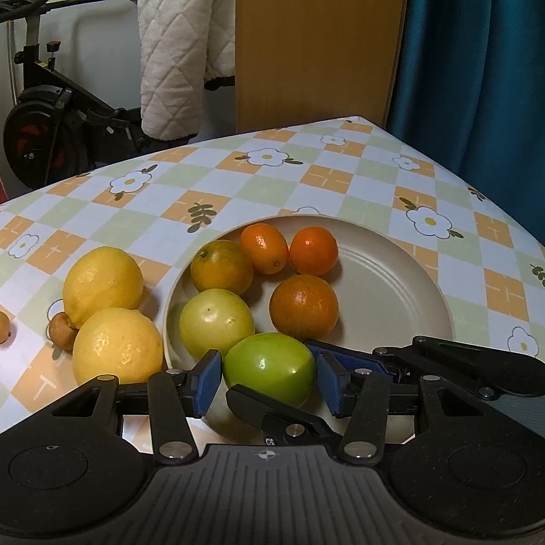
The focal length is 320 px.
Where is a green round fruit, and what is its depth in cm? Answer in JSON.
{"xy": [215, 318], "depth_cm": 17.4}
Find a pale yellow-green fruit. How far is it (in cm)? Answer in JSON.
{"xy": [106, 278], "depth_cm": 18.6}
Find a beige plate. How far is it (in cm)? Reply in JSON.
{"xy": [390, 301], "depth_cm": 22.7}
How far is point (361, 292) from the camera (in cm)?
23.4
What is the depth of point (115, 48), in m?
0.871
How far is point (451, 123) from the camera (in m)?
0.454
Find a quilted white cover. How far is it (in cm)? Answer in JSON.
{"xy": [187, 38], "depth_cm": 52.8}
